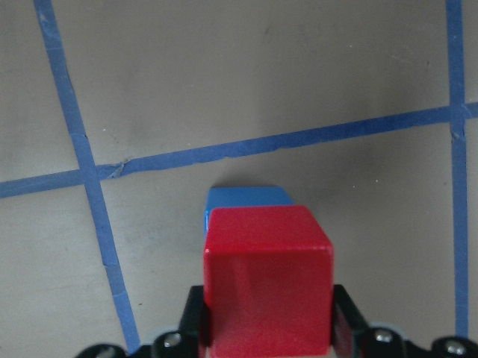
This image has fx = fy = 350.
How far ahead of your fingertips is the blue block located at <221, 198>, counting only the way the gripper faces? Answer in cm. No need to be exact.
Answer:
5
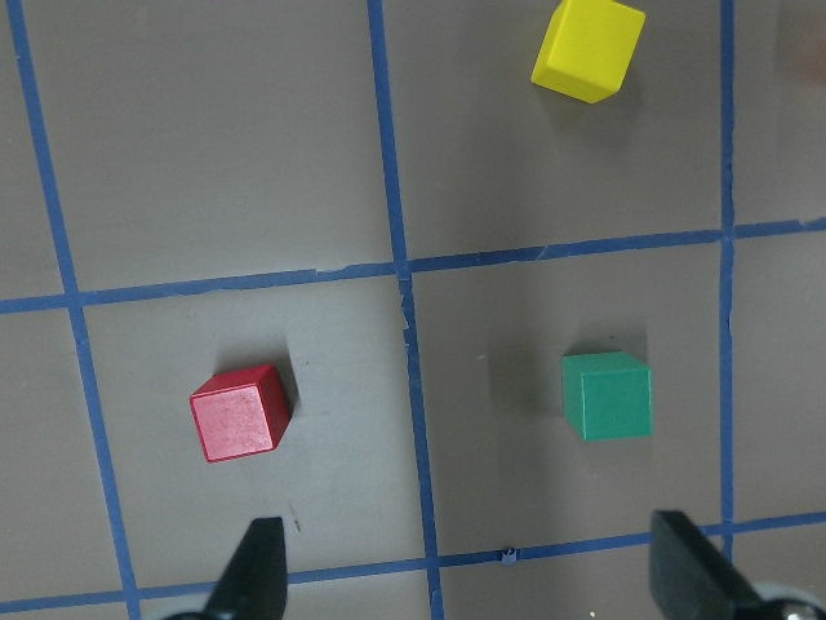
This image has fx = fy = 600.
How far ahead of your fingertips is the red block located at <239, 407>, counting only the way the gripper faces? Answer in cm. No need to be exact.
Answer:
23
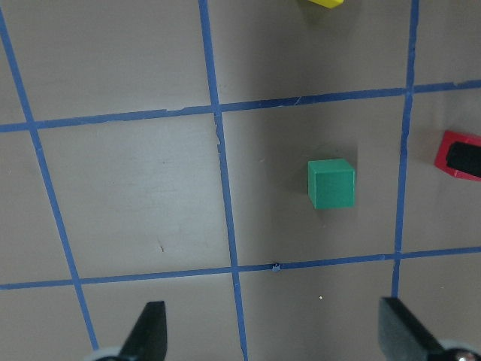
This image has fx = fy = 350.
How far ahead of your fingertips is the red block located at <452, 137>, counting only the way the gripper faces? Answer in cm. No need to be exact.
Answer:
30
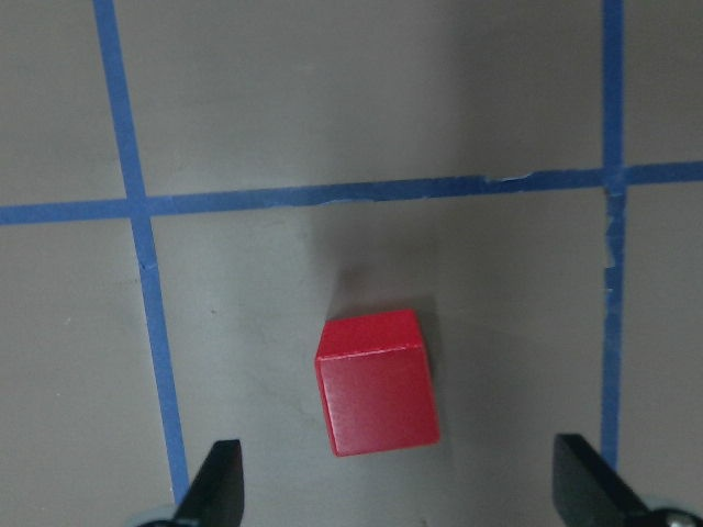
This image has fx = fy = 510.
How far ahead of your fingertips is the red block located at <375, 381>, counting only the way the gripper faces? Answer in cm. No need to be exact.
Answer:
6
